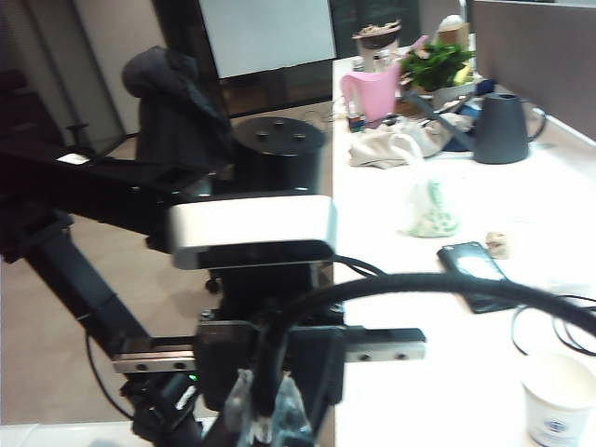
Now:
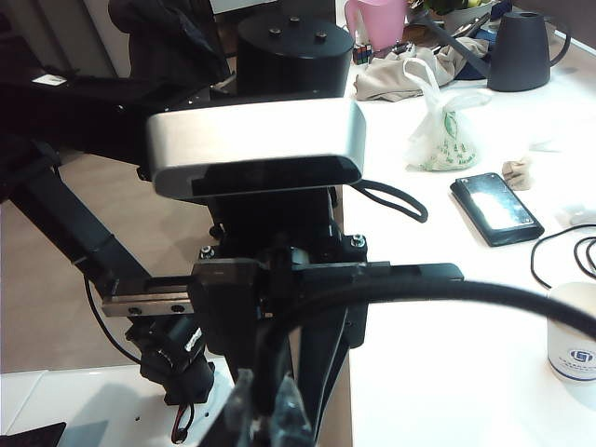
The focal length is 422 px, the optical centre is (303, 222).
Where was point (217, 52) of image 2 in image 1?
[222, 117]
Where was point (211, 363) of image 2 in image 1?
[200, 423]
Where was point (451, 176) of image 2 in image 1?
[437, 243]
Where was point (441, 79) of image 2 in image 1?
[429, 150]
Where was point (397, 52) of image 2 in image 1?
[388, 124]
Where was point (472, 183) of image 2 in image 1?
[457, 251]
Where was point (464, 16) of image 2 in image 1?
[450, 93]
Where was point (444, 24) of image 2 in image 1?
[432, 99]
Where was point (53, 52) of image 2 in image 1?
[63, 105]
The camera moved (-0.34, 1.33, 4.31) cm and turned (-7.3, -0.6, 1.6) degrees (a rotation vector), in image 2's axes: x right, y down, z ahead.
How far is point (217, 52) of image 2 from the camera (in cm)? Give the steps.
Match in image 1: (222, 117)
Lens distortion: small
Corrected for the turn = (222, 117) rotated by (7.3, 0.6, -1.6) degrees = (220, 60)
Shift in y = 60 − 52 = 8 px, too small to triangulate
Depth ≈ 136.5 cm
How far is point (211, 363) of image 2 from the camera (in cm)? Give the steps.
Match in image 1: (200, 423)
Lens distortion: small
Corrected for the turn = (200, 423) rotated by (7.3, 0.6, -1.6) degrees = (214, 363)
Shift in x = 214 − 211 = 3 px, too small to triangulate
Depth ≈ 57.3 cm
